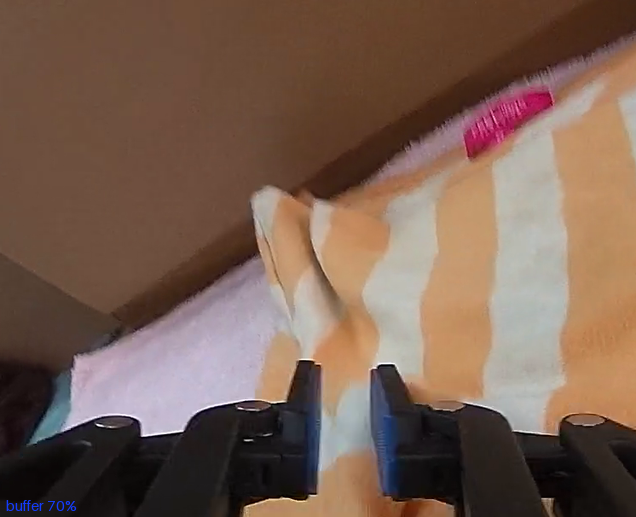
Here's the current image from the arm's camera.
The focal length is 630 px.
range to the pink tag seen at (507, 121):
24.4 cm.
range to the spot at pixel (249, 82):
30.9 cm.
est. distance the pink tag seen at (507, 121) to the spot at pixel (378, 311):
9.4 cm.
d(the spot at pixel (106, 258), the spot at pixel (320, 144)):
20.0 cm.
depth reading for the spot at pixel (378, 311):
22.7 cm.
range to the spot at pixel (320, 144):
33.1 cm.
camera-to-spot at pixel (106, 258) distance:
44.4 cm.
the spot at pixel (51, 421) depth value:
58.5 cm.
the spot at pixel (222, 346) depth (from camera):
34.7 cm.
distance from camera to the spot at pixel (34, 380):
64.9 cm.
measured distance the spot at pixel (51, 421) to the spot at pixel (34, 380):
8.4 cm.
